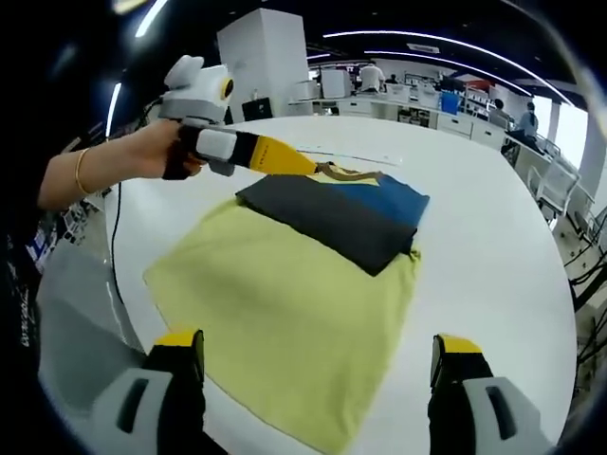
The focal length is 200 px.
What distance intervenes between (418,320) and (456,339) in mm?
92

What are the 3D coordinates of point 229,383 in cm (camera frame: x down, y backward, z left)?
(13.2, -14.1, 7.9)

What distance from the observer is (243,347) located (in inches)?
6.64

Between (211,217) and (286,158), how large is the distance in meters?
0.26

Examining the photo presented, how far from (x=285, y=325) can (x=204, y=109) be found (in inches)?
8.86

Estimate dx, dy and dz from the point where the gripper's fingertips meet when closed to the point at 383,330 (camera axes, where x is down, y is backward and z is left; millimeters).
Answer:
(28, -41, -54)

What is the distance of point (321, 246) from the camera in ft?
0.84

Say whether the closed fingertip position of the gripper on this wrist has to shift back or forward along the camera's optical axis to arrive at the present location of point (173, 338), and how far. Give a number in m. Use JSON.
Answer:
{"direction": "back", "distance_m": 0.051}

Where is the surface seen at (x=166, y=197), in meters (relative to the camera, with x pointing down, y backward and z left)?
(-0.133, -0.460, 0.435)

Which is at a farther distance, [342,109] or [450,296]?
[342,109]

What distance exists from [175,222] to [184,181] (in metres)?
0.26

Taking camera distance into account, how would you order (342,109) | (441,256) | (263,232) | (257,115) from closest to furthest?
(441,256) → (263,232) → (342,109) → (257,115)

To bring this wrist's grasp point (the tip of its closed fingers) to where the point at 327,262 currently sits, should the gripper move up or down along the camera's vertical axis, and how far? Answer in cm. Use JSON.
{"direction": "up", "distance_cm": 3.2}

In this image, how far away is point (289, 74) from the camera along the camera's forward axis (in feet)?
7.20

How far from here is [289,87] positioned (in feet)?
7.56

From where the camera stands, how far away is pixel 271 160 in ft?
0.45

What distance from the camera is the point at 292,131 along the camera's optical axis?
74.9 cm

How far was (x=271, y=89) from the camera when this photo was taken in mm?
2096

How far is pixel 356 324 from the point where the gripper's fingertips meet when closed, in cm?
6.2

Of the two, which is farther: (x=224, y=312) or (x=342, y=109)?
(x=342, y=109)

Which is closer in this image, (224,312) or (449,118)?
(224,312)

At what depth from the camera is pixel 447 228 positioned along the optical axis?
0.838 feet

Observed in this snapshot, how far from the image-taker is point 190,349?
7.3 cm

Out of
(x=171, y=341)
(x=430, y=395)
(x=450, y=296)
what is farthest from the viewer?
(x=450, y=296)

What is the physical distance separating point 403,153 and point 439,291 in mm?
434

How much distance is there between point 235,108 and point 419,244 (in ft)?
11.28

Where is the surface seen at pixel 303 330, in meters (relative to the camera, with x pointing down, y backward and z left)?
(0.084, -0.179, 0.011)
